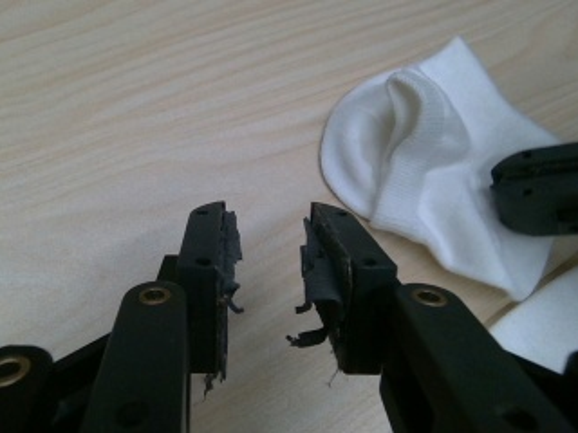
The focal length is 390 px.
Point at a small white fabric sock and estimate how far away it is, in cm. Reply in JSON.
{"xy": [425, 127], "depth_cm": 14.0}
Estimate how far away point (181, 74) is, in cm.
16.6
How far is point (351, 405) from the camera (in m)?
0.120
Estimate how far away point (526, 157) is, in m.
0.138
